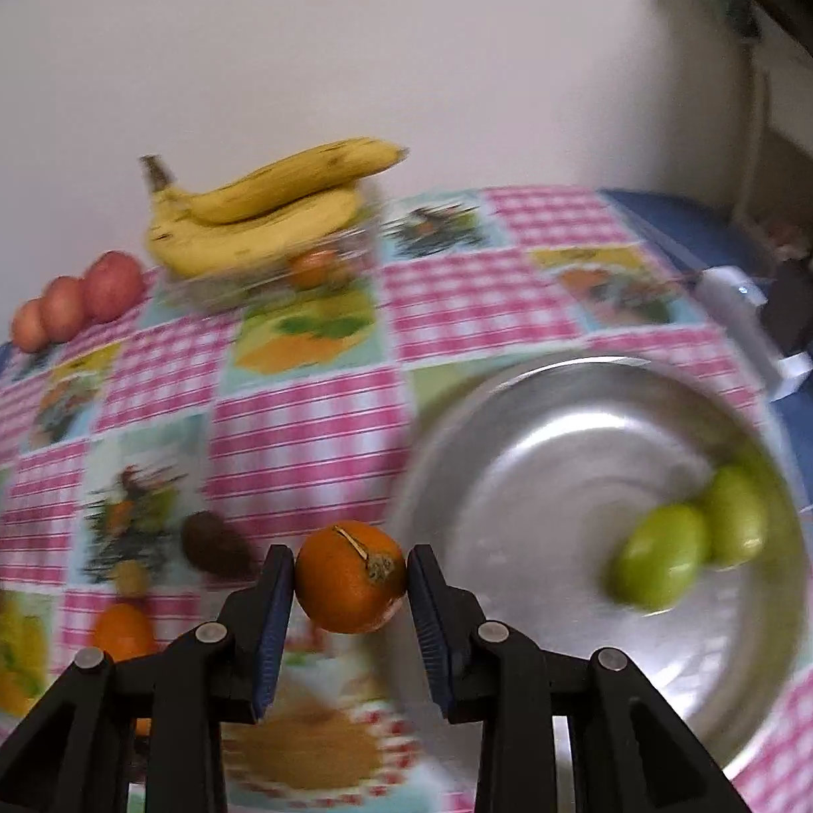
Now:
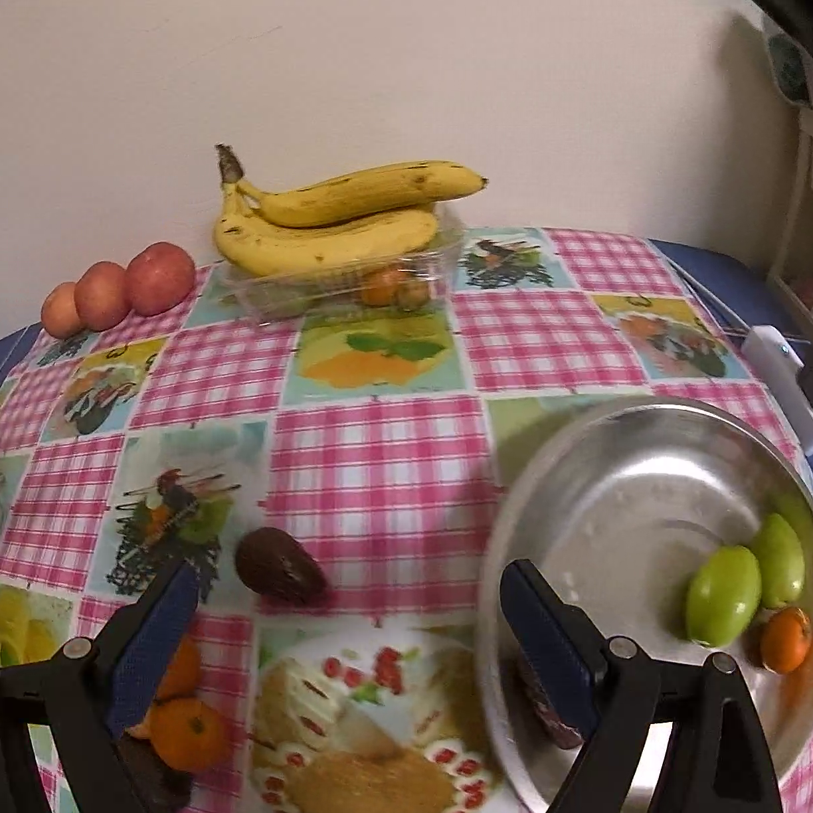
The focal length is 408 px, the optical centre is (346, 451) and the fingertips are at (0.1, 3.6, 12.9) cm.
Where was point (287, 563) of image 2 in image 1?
[217, 542]
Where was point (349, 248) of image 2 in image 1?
[272, 237]
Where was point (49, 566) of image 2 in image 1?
[35, 567]
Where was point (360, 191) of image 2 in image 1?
[280, 180]
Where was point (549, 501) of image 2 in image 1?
[459, 468]
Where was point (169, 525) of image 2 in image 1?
[129, 517]
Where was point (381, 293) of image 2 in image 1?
[309, 275]
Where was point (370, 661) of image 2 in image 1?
[301, 628]
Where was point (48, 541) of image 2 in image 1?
[33, 544]
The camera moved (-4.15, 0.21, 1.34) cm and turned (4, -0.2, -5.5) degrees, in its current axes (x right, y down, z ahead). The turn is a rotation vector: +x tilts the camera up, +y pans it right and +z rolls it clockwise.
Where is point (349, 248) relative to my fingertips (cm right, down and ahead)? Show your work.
In image 1: (272, 237)
Lens distortion: too large to triangulate
Depth ~ 26.0 cm
Right of the camera ~ 0.2 cm
Down from the camera ~ -14.3 cm
From the fingertips = (right, down, depth) - fingertips = (0.2, -14.3, 26.0) - (0.1, 3.6, 12.9) = (0.1, -17.9, 13.1) cm
Between the fingers? no
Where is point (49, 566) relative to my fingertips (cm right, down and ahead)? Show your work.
In image 1: (35, 567)
Lens distortion: too large to triangulate
Depth ~ 22.5 cm
Right of the camera ~ -21.1 cm
Down from the camera ~ 8.2 cm
From the fingertips = (right, down, depth) - fingertips = (-21.1, 8.2, 22.5) - (0.1, 3.6, 12.9) = (-21.2, 4.6, 9.6) cm
Between the fingers? no
